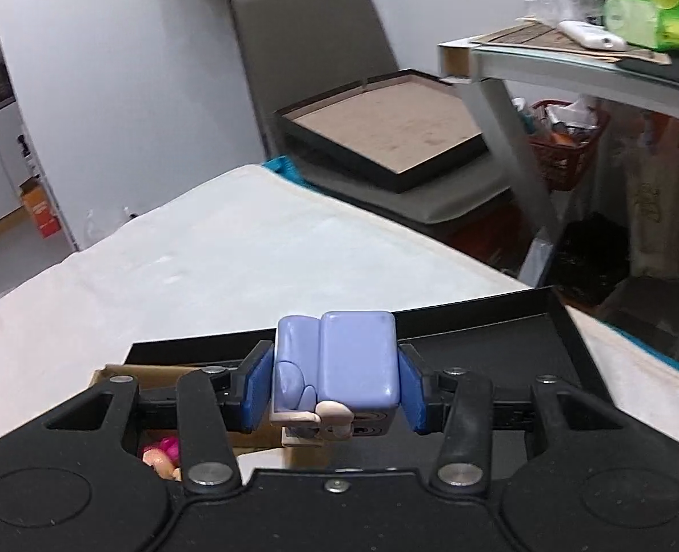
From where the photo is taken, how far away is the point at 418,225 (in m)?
0.57

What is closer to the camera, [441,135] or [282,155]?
[441,135]

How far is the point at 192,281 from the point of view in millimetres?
510

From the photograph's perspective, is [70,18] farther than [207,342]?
Yes

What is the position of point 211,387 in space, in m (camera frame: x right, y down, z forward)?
(-0.028, 0.025, 0.088)

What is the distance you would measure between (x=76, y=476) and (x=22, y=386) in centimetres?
49.7

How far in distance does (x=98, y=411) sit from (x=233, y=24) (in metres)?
1.71

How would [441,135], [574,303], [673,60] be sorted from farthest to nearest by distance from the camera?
[441,135] → [574,303] → [673,60]

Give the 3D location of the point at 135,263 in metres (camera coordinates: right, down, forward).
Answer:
(-0.297, -0.015, 0.571)

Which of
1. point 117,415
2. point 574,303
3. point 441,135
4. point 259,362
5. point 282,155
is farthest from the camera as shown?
point 282,155

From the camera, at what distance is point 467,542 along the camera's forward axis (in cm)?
4.5

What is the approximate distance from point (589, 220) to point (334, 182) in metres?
0.50

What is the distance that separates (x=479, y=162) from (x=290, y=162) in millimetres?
346

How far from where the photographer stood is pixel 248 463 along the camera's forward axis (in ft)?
0.88

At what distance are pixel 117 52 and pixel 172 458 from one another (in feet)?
4.79

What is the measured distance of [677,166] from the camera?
441 millimetres

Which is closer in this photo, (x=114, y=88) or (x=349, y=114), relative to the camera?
(x=349, y=114)

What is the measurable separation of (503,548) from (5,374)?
0.59m

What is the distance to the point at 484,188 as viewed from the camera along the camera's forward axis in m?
0.62

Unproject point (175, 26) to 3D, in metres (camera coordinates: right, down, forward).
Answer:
(-0.606, -0.907, 1.283)

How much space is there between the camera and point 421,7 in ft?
2.68

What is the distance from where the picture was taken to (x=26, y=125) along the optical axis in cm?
110.8

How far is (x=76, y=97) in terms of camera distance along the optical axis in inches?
46.45
